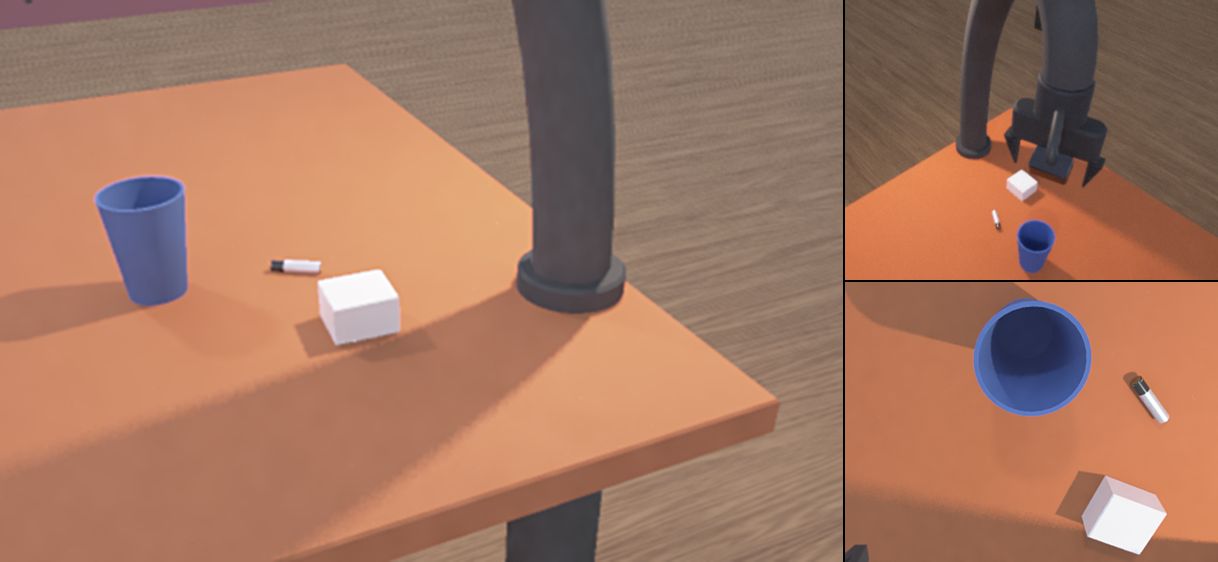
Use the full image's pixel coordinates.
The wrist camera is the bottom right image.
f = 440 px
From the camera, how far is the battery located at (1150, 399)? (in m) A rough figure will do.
Somewhere near 0.36 metres.

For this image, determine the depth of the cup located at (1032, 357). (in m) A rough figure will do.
That's 0.35 metres.

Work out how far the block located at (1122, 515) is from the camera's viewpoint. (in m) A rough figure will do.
Approximately 0.38 metres.

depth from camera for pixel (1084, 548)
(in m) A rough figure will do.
It's roughly 0.43 metres from the lens.

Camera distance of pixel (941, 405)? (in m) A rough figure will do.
0.36 metres, roughly.

